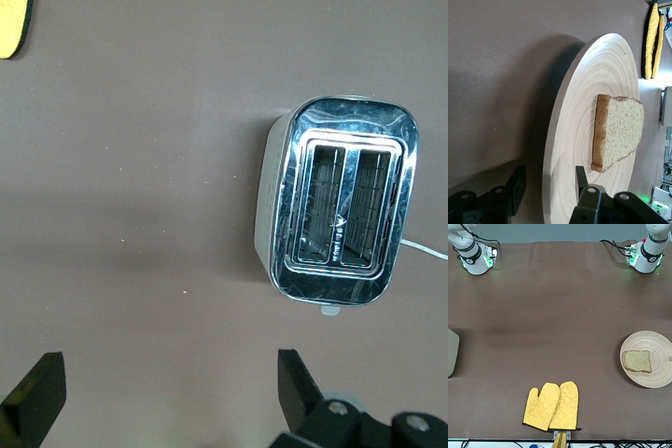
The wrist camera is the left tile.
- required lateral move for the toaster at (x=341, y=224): Right.
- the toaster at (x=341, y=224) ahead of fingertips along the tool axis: 26.4 centimeters.
